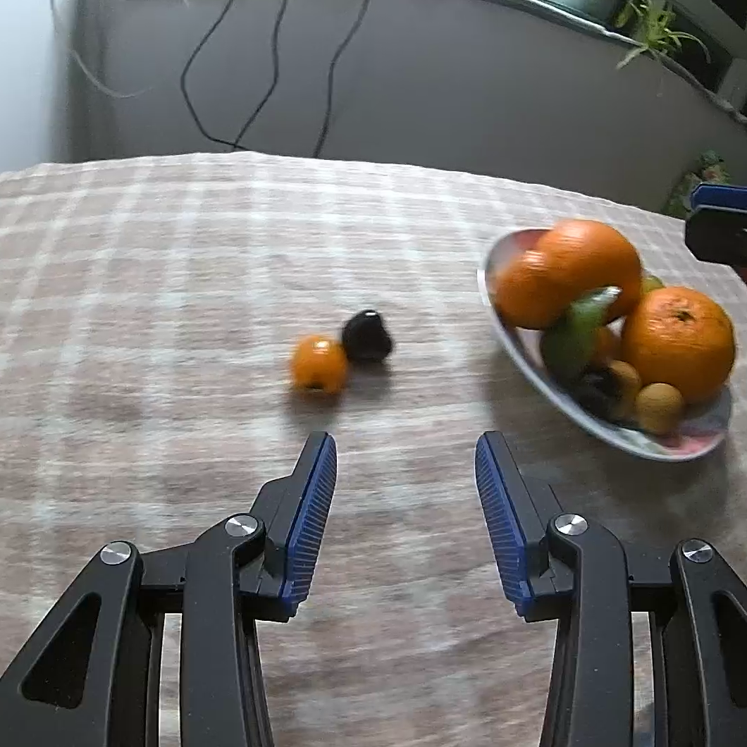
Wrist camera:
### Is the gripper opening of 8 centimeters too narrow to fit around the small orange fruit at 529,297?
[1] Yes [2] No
[2]

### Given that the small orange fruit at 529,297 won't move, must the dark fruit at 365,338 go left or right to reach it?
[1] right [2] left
[1]

